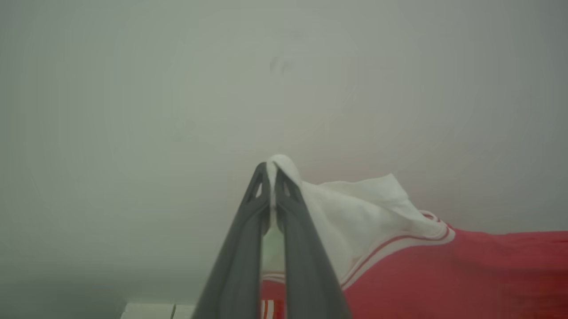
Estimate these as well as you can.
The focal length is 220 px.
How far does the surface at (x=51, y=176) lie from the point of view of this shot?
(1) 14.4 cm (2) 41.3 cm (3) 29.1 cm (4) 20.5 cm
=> 3
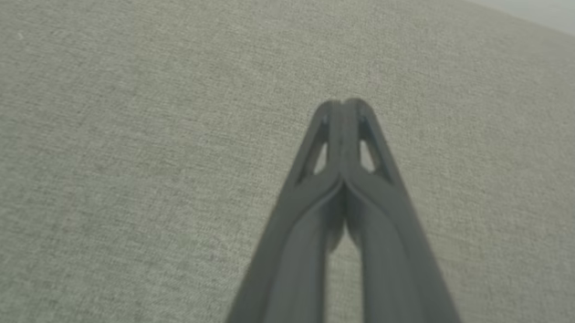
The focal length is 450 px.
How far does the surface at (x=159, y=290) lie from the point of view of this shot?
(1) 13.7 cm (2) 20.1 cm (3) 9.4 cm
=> 2
